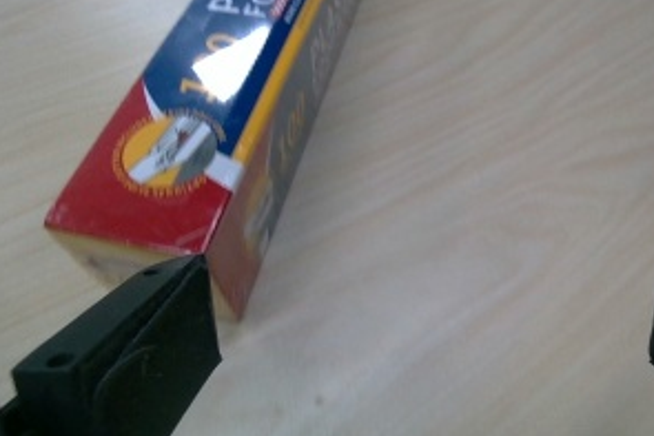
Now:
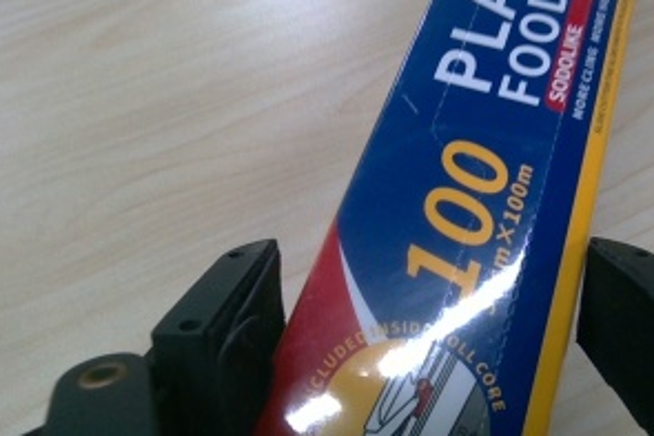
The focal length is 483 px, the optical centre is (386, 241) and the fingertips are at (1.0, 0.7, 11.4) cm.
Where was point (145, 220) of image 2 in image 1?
[41, 132]
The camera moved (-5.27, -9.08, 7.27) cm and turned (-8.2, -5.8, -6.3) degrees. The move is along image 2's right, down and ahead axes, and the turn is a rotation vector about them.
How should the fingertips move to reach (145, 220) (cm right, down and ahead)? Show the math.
In image 1: (41, 132)
Lens distortion: small
Without the rotation = (41, 132) rotated by (8.2, 5.8, 6.3) degrees = (113, 31)
Shift in y = 31 − 220 = -189 px
Pixels from centre = 31 − 241 = -210 px
Depth = (focal length × move down − pixels from centre × move ahead) ÷ shift = (483 × (-9.08) − (-210) × 7.27) ÷ (-189) = (-4385.64 − (-1526.7)) ÷ (-189) = -2858.94 ÷ (-189) = 15.1 cm
Right of the camera = (x − centre x) × depth ÷ focal length = (145 − 386) × 15.1 ÷ 483 = -7.5 cm
Down from the camera = (y − centre y) × depth ÷ focal length = (220 − 241) × 15.1 ÷ 483 = -0.7 cm
From the fingertips = (right, down, depth) − fingertips = (-7.5, -0.7, 15.1) − (1.0, 0.7, 11.4) = (-8.5, -1.4, 3.7) cm
Would the fingertips close on that exact spot? no
